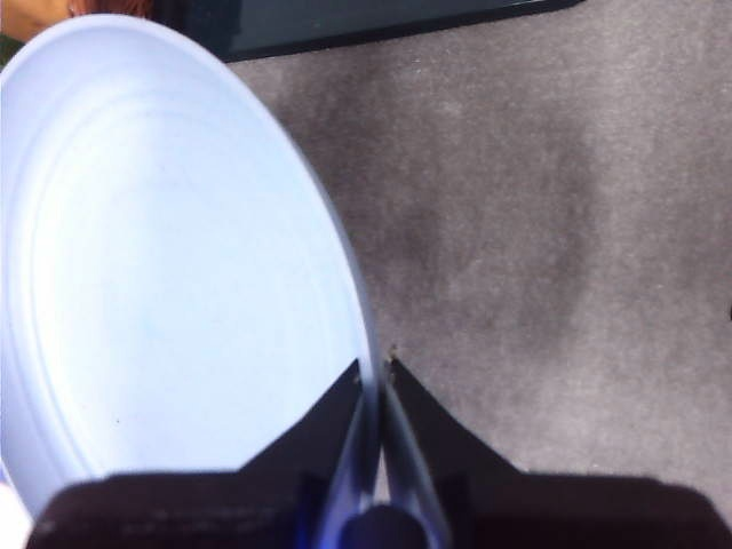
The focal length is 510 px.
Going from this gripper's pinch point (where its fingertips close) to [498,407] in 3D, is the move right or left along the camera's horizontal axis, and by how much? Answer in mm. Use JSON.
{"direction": "right", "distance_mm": 49}

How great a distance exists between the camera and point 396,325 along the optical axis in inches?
9.32

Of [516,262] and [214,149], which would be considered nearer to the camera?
[214,149]

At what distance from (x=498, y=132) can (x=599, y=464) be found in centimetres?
13.9

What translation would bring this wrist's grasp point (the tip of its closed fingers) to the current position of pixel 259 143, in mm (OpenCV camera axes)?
(-34, -66, 23)

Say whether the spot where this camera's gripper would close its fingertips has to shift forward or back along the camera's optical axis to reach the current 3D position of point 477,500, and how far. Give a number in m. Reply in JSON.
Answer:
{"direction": "back", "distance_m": 0.068}

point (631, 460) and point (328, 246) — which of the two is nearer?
point (328, 246)

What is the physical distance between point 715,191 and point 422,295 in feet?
0.383

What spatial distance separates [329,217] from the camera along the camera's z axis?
0.115 meters

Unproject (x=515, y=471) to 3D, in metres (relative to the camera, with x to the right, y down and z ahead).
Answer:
(0.021, 0.030, 0.078)

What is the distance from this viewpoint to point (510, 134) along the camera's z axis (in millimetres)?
220

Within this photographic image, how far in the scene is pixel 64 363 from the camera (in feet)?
0.712

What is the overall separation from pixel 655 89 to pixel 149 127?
182mm

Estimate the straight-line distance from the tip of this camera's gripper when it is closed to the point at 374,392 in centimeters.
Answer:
0.9

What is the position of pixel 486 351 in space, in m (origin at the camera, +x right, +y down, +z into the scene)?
(0.047, 0.033, 0.216)

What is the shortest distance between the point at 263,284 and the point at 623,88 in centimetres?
15.6

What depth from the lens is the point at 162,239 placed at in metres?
0.181

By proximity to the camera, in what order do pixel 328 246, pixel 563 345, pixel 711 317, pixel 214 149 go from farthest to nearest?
1. pixel 563 345
2. pixel 711 317
3. pixel 214 149
4. pixel 328 246

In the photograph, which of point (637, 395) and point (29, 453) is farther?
point (29, 453)

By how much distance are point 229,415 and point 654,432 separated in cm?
15.0

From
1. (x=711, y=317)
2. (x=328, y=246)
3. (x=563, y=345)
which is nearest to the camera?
(x=328, y=246)

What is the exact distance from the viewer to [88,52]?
15.8cm

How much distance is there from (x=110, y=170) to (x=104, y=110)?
0.022m

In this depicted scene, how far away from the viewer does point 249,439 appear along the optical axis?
0.566 ft

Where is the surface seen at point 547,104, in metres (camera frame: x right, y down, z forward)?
(0.071, -0.070, 0.214)

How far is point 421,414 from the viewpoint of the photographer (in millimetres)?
99

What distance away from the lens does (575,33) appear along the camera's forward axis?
21.1 cm
